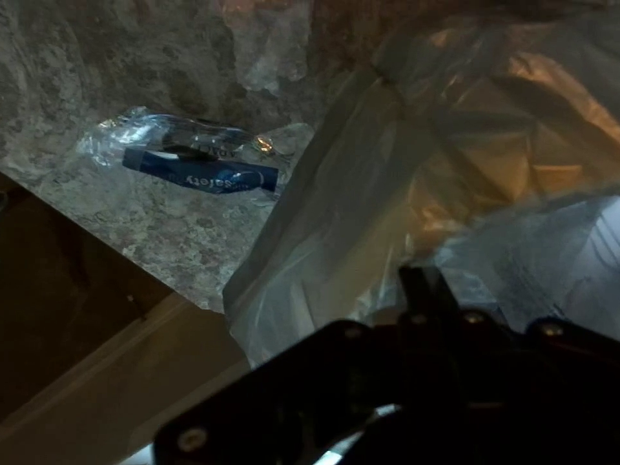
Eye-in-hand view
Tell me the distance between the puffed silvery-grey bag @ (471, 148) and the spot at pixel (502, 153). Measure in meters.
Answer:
~0.011 meters
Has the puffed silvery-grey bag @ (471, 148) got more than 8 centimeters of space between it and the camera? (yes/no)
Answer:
yes
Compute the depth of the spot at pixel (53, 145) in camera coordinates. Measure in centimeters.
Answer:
~43.0 centimeters
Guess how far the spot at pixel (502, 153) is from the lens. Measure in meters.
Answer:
~0.159 meters
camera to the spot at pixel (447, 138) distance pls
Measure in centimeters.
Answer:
~17.1 centimeters
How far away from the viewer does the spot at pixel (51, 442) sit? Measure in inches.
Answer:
~46.8 inches
